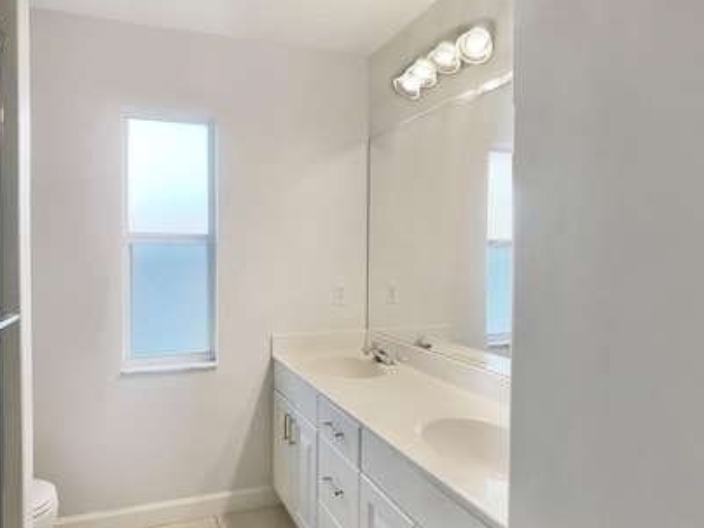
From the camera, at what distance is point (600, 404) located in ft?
2.19

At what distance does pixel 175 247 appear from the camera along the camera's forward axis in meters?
2.29

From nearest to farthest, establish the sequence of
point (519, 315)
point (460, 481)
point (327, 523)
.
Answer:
point (519, 315) < point (460, 481) < point (327, 523)

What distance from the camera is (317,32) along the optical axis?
2.30 metres

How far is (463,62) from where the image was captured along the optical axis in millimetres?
1963

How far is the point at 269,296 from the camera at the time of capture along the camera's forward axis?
241 cm

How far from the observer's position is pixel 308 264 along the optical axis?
98.5 inches

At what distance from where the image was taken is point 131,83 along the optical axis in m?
2.07

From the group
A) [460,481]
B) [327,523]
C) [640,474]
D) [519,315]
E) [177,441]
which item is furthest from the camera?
[177,441]

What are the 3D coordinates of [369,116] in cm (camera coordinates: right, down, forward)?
(8, -86, 264)

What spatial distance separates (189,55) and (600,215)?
217 centimetres

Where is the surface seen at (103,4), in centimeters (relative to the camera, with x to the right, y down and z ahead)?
(-114, -119, 190)

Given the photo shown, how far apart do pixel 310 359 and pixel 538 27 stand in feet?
6.36

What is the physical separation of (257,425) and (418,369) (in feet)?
3.03

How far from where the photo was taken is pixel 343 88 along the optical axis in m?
2.58

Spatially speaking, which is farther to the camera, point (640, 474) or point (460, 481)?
point (460, 481)

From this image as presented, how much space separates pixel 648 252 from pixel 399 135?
1927 mm

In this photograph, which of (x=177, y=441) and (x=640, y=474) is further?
(x=177, y=441)

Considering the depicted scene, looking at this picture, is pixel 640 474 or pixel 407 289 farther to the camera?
pixel 407 289

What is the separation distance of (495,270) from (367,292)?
90cm

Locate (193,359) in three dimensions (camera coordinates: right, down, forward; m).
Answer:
(-0.87, 0.51, 2.31)

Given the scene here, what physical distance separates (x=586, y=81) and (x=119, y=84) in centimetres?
209

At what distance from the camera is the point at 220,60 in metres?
2.26
